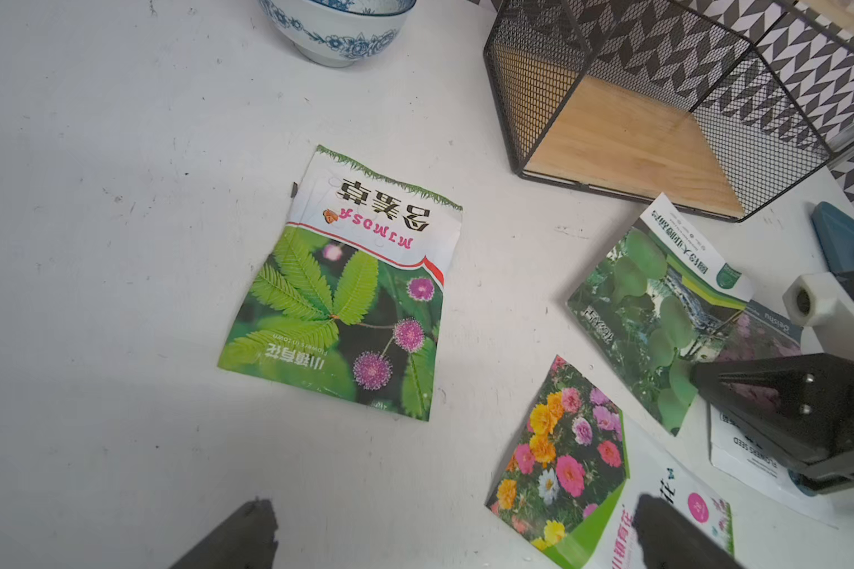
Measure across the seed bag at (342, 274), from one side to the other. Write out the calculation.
Physical size ≈ 10.5 cm
Edge pixels: (268, 256), (442, 300)
Size in the image = √((442 − 268)² + (300 − 256)²) = 179 px
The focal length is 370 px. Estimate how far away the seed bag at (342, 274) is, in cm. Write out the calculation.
Depth = focal length × physical size ÷ size in the image = 370 × 10.5 ÷ 179 = 21.7 cm
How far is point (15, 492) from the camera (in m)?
0.136
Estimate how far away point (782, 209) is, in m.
0.506
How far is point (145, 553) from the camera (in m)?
0.141
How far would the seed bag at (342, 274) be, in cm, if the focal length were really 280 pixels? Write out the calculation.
Depth = focal length × physical size ÷ size in the image = 280 × 10.5 ÷ 179 = 16.4 cm
